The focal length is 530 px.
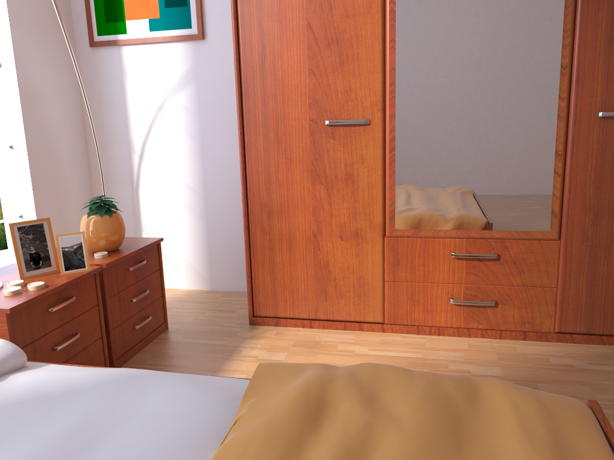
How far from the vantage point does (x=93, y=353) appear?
190cm

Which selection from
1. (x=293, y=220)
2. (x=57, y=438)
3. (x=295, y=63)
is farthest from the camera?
(x=293, y=220)

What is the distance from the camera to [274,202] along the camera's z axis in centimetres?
230

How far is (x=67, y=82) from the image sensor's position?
2.79m

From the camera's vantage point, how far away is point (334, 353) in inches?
83.6

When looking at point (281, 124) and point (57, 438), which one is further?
point (281, 124)

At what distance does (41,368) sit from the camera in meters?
1.38

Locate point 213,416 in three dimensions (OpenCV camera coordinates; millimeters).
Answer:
(-199, 395, 1125)

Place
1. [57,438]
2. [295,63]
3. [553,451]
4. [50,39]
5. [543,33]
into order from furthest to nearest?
[50,39]
[295,63]
[543,33]
[57,438]
[553,451]

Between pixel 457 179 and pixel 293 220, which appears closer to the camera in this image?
pixel 457 179

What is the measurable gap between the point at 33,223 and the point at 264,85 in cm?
103

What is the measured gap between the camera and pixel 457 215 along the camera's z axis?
7.01ft

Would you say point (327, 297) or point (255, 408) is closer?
point (255, 408)

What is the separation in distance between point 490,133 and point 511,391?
1.18 metres

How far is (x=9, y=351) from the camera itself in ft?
4.44

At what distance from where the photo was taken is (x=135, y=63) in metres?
2.79

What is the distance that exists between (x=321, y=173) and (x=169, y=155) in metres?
1.03

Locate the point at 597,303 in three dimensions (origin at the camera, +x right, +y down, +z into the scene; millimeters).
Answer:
(1144, 292, 2094)

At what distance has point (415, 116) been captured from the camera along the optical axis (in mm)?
2092

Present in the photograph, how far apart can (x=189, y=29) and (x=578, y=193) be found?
196 centimetres

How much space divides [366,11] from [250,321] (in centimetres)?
141

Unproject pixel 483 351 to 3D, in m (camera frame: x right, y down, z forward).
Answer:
(0.70, 0.48, 2.10)

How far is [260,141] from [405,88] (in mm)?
633
